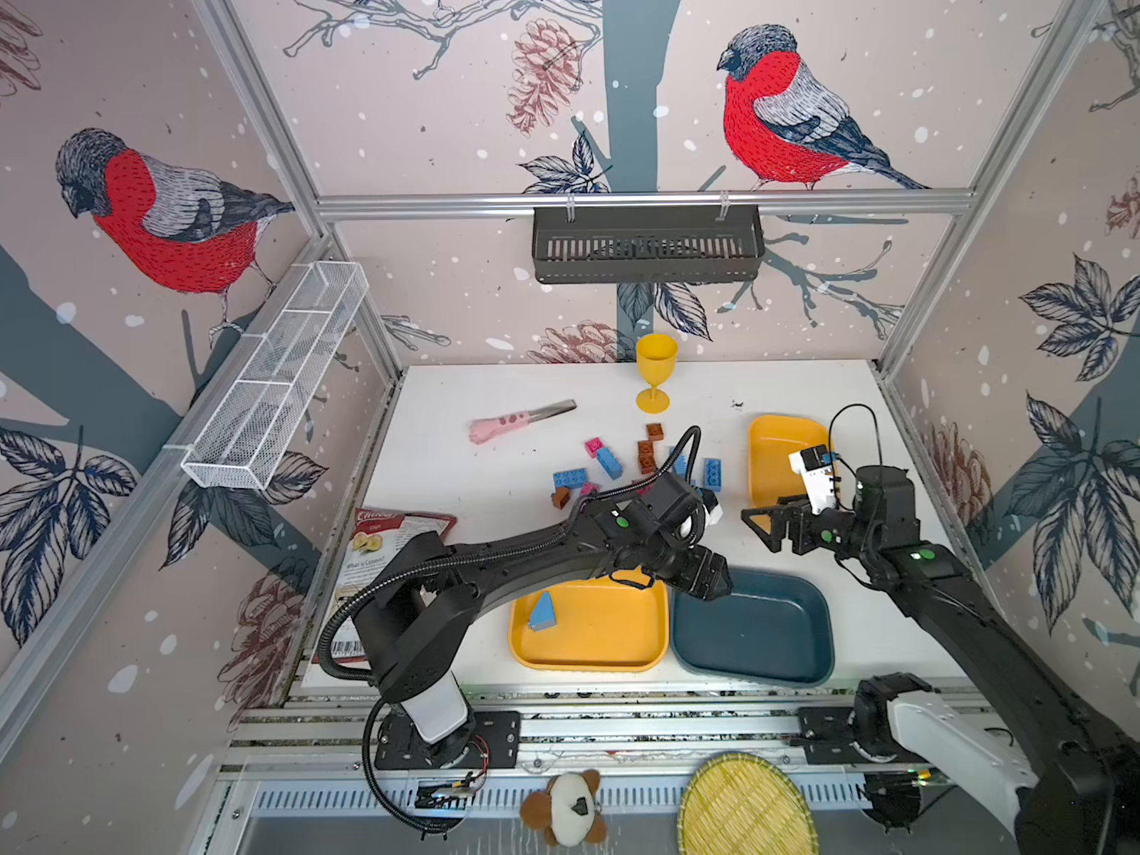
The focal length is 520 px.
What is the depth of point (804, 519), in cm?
70.8
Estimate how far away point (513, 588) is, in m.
0.51
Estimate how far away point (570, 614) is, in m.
0.86
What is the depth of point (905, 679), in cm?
67.5
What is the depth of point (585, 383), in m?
1.25
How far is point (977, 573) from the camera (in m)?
0.96
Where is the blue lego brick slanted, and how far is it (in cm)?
(543, 616), 84.4 cm
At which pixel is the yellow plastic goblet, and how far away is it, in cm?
(654, 400), 118.1 cm
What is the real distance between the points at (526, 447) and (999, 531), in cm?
89.9
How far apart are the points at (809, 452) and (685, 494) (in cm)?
20.5
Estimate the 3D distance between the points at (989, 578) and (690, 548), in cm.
63.1
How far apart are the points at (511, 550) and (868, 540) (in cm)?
42.6
